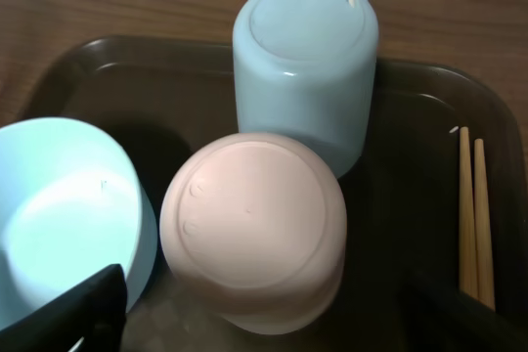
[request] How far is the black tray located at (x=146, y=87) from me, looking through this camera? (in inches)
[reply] around 8.8 inches
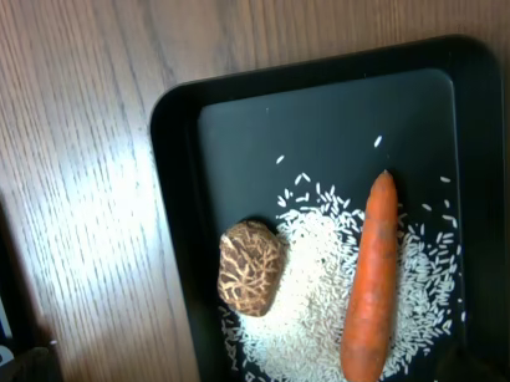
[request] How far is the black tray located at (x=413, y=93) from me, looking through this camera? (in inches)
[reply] around 9.4 inches
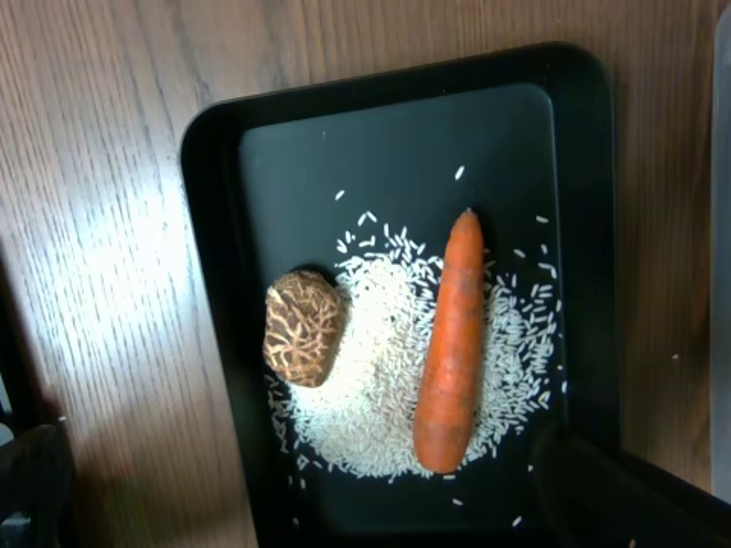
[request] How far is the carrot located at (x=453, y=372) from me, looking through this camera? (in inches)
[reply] around 9.8 inches
